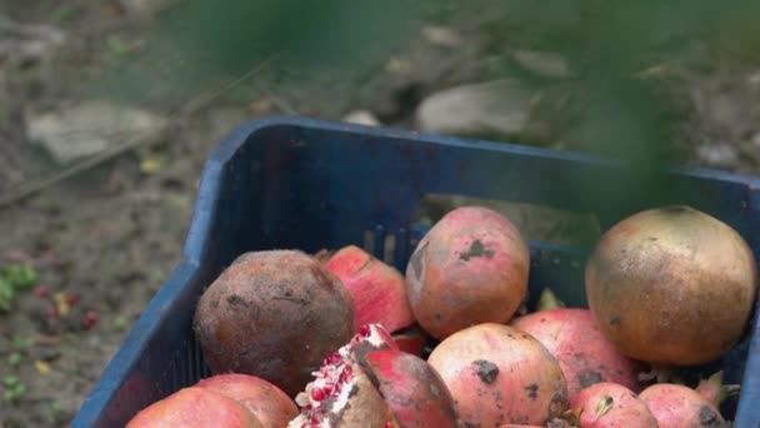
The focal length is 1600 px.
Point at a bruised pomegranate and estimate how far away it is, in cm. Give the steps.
Pixel: (671, 285)
Endpoints: (585, 274), (755, 295)
Apparent size = sqrt((755 - 585)^2 + (295 - 274)^2) = 171 px
Physical size: about 9.5 cm
Depth = focal length * physical size / apparent size = 1600 * 9.5 / 171 = 88.9 cm
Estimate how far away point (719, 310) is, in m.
0.89
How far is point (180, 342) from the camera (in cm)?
92.6
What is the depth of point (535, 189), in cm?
101.4
